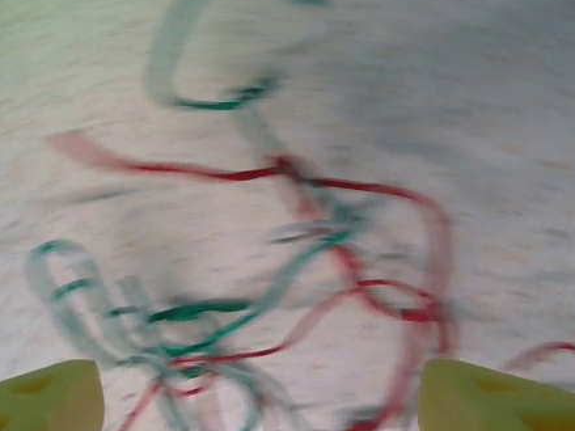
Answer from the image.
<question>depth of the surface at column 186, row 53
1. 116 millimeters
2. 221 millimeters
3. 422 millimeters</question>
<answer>2. 221 millimeters</answer>
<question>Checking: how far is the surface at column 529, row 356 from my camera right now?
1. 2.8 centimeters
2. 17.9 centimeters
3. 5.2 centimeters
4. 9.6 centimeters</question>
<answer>2. 17.9 centimeters</answer>
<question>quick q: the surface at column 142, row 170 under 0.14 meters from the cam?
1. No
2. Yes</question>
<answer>1. No</answer>
